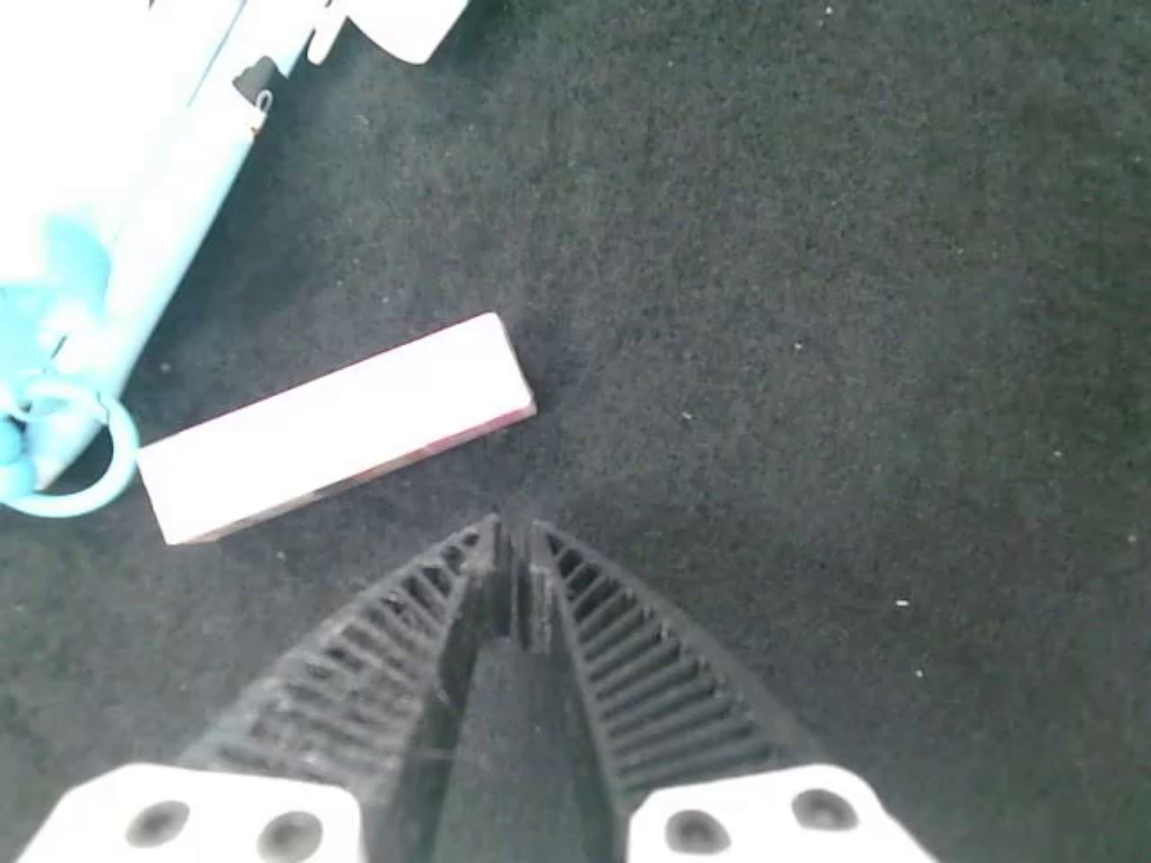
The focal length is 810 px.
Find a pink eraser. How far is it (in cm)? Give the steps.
Position in the image: (333, 450)
Edges: (152, 502), (517, 361)
Apparent size = sqrt((517 - 152)^2 + (502 - 361)^2) = 391 px
Actual size: about 7.7 cm
Depth = focal length * actual size / apparent size = 810 * 7.7 / 391 = 16.0 cm
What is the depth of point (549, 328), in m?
0.173
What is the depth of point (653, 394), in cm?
17.1
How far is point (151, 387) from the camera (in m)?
0.176
